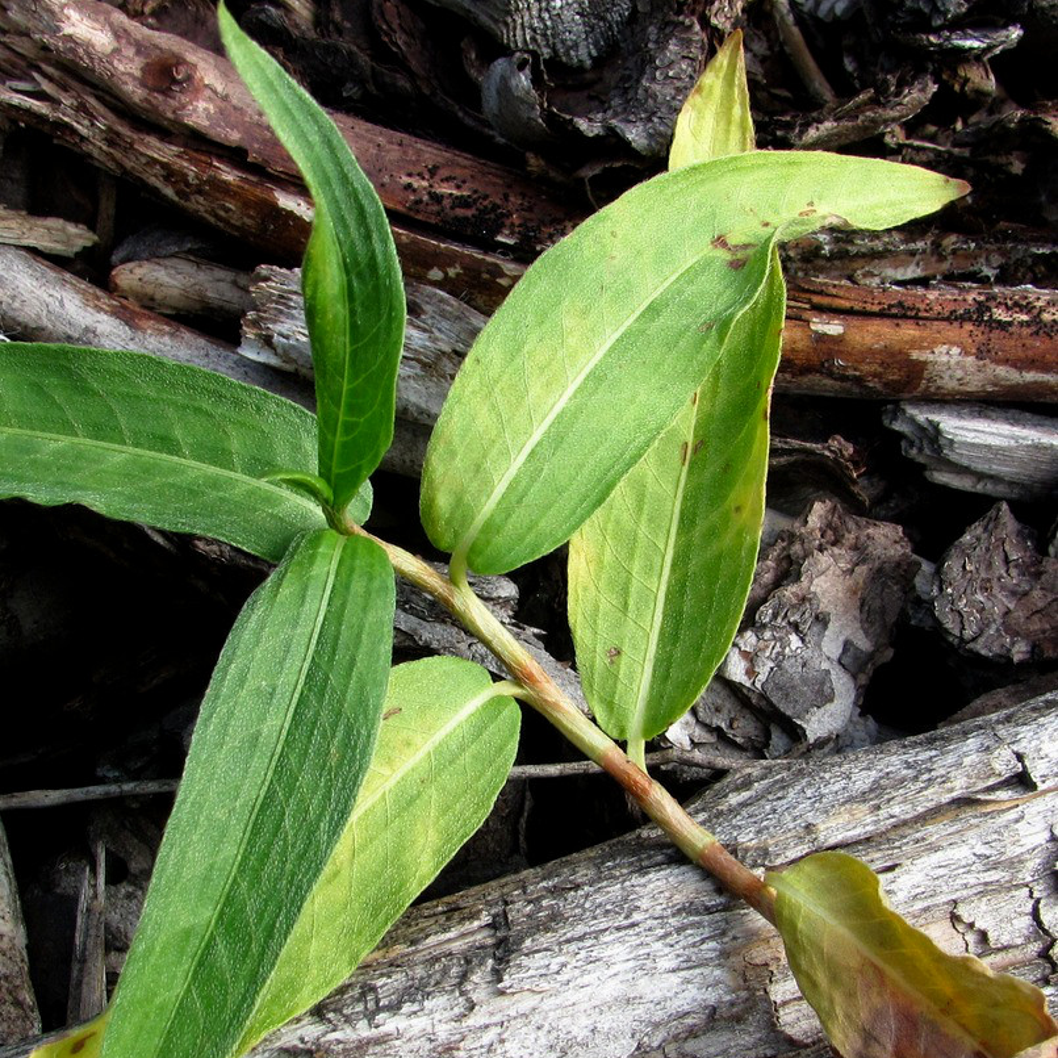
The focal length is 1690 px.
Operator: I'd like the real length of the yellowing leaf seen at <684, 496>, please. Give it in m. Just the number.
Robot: 0.093
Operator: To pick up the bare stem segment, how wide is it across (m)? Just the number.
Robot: 0.003
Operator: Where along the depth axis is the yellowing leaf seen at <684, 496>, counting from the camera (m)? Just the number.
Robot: 0.218
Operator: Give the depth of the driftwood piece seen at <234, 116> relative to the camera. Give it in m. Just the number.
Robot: 0.252
